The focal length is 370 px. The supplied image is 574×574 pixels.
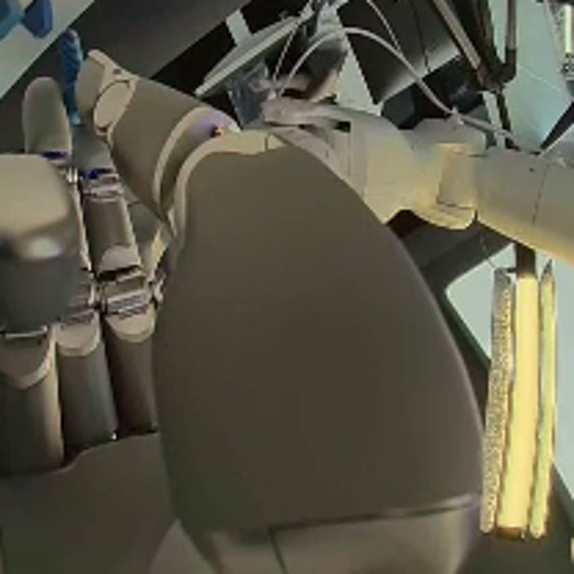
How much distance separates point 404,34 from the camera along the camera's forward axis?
1.311 metres

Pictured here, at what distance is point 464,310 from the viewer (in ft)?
7.556

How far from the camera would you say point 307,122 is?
32.0 cm

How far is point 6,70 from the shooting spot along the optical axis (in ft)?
0.675

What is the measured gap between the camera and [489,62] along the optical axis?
64.3 cm

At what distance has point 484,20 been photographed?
604 mm

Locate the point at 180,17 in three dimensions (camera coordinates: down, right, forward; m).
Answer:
(-0.287, -0.130, 0.422)

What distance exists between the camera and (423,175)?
1.433ft

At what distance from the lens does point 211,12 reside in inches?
19.07

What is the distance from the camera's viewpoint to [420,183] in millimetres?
436
